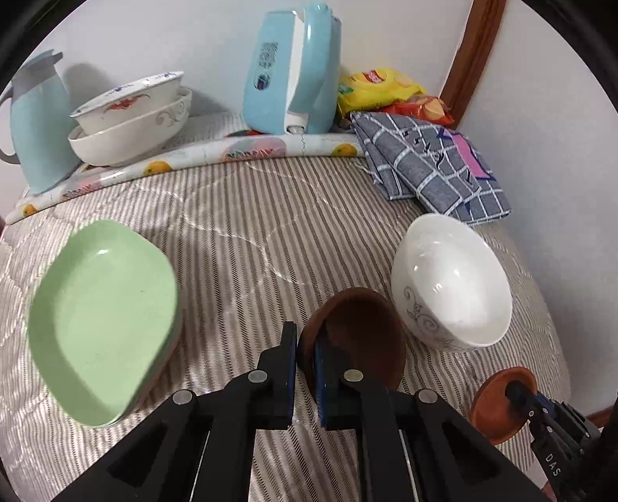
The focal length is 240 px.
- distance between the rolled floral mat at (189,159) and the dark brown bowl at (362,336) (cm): 26
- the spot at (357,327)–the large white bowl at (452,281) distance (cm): 13
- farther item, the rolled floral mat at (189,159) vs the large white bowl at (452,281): rolled floral mat
